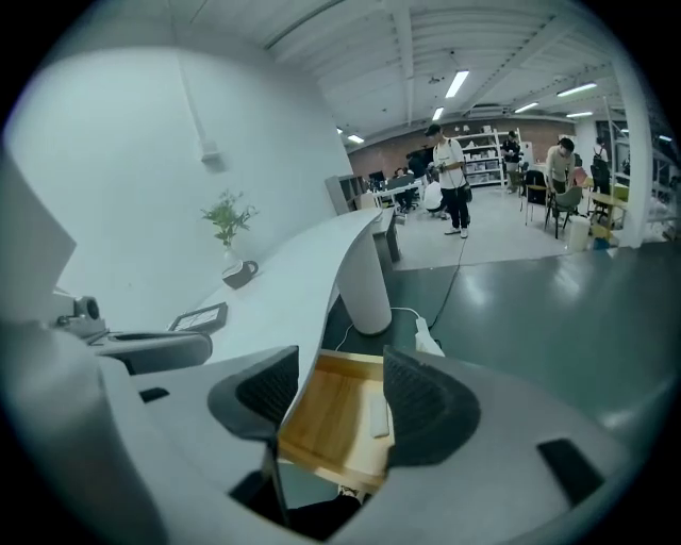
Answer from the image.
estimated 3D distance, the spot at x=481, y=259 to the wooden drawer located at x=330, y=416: 66.6 inches.
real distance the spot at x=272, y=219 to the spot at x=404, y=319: 38.8 inches.
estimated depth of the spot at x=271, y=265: 21.9 inches.
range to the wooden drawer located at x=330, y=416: 11.2 inches.
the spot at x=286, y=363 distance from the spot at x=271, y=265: 20.4 inches.
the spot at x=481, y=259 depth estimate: 48.7 inches.
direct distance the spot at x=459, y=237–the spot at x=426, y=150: 103.4 inches.
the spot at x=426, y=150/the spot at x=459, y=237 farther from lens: The spot at x=426, y=150.
